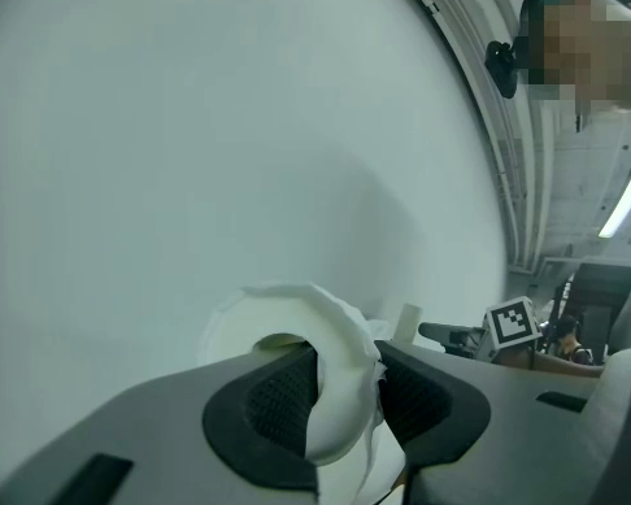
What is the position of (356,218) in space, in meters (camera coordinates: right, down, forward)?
(0.076, -0.064, 0.358)

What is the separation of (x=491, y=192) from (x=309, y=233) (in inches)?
73.71

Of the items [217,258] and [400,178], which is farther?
[400,178]

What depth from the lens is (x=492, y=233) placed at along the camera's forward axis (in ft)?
4.37

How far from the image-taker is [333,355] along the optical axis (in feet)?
0.29

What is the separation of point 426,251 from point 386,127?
0.36 m

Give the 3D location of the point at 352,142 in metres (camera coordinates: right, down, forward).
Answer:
(0.068, -0.215, 0.345)

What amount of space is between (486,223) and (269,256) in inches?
61.35

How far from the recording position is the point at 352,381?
0.08 meters

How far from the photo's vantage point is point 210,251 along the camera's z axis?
23.1 cm

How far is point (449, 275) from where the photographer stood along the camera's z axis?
2.160 feet

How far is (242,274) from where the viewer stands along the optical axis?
253mm

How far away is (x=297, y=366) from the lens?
0.260ft

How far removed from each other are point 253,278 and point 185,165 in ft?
0.55

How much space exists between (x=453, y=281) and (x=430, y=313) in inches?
9.84

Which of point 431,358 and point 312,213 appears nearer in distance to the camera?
point 431,358

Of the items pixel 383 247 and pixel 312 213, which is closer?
pixel 312 213

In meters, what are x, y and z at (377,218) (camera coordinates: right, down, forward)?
(0.128, -0.071, 0.391)

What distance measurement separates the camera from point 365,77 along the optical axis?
0.36 meters

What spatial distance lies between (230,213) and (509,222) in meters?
3.10

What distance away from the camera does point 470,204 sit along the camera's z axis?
2.727ft

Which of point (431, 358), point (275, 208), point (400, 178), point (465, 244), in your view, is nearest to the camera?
point (431, 358)

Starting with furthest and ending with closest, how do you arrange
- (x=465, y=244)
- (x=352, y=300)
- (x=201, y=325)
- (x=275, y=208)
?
1. (x=465, y=244)
2. (x=352, y=300)
3. (x=275, y=208)
4. (x=201, y=325)
